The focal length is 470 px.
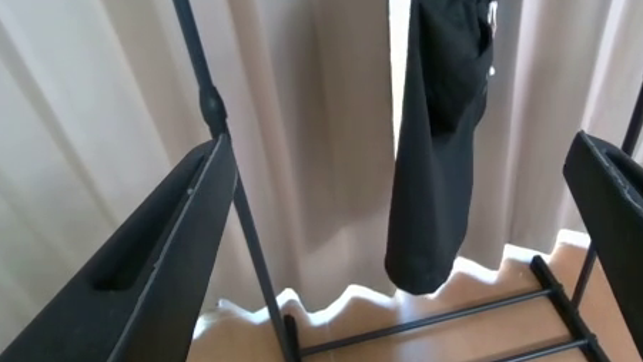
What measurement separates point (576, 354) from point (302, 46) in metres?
1.018

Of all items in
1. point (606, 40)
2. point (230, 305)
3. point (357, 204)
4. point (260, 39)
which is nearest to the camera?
point (260, 39)

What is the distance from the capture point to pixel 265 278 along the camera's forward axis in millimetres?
932

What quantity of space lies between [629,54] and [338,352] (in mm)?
1040

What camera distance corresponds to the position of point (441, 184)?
61.8cm

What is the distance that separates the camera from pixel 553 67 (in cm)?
99.5

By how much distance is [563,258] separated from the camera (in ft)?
4.532

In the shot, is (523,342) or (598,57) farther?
(523,342)

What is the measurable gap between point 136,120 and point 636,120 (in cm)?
94.0

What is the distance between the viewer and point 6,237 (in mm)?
1107

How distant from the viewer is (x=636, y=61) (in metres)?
1.015

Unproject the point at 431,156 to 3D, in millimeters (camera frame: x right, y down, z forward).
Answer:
(134, -31, 563)

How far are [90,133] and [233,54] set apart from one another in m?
0.319

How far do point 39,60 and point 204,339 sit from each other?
85.7cm

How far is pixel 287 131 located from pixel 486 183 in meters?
0.539

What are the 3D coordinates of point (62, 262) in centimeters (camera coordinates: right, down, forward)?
(-61.6, 19.5, 118.4)

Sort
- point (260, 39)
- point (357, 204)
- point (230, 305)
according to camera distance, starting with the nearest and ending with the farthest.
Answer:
point (260, 39) < point (357, 204) < point (230, 305)

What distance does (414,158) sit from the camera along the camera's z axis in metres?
0.553

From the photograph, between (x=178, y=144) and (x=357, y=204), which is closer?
(x=178, y=144)

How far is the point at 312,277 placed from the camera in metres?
1.249

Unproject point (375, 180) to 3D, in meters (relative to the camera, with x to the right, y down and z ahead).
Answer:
(0.127, -0.003, 1.089)

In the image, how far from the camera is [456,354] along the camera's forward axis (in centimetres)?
120.5

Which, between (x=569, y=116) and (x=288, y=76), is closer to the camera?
(x=288, y=76)
